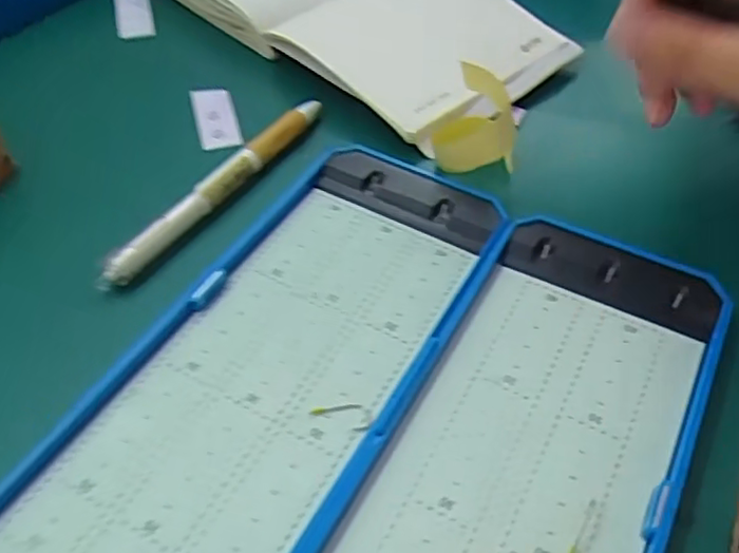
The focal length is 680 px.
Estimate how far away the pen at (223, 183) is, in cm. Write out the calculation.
Opposite edges: (100, 287), (317, 101)
Actual size across the line of sight ≈ 12.5 cm
Apparent size = √((317 − 100)² + (287 − 101)²) = 286 px
Depth = focal length × actual size / apparent size = 680 × 12.5 / 286 = 29.7 cm
